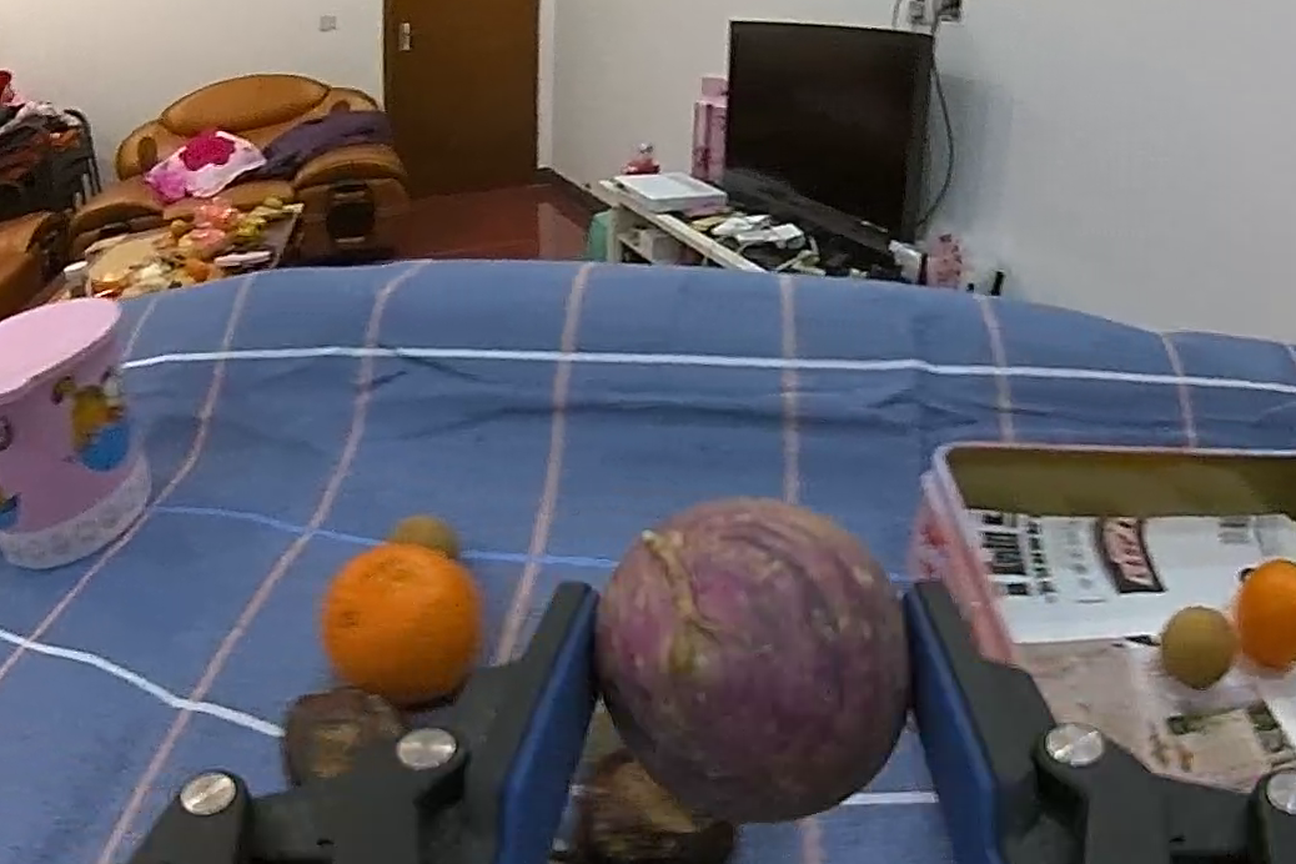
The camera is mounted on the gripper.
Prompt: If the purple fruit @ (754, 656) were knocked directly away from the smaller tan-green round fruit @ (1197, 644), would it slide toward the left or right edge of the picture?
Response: left

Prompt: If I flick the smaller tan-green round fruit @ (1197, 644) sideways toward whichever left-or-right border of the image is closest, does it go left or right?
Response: right

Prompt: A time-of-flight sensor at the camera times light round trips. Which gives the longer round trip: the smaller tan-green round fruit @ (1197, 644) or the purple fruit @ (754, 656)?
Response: the smaller tan-green round fruit

